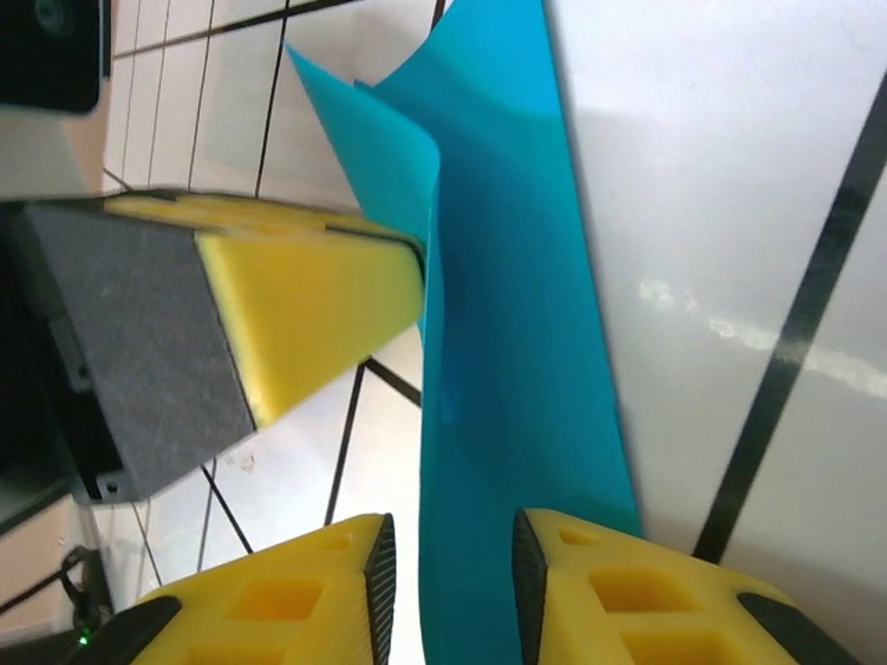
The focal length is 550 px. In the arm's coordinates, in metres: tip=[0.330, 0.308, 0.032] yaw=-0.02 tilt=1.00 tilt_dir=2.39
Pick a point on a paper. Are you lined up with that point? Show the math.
Paper: pixel (513, 348)
Going straight down, the gripper lands at: (530, 524)
Error right in the image: about -0.002 m
Error up in the image: about 0.034 m
Image right, in the arm's axes = (cos(yaw), sin(yaw)) = (cos(-0.02), sin(-0.02)) = (1.000, -0.020)
Image up, in the arm's axes = (-sin(yaw), cos(yaw)) = (0.020, 1.000)
Move = error right * image right + error up * image up = -0.002 * (1.000, -0.020) + 0.034 * (0.020, 1.000) = (-0.001, 0.034) m
New position = tip + move = (0.330, 0.308) + (-0.001, 0.034) = (0.329, 0.342) m
Distance to move = sqrt((-0.001)^2 + 0.034^2) = 0.034 m
Lined up (within 0.02 m)? 0.034 >= 0.02, so no
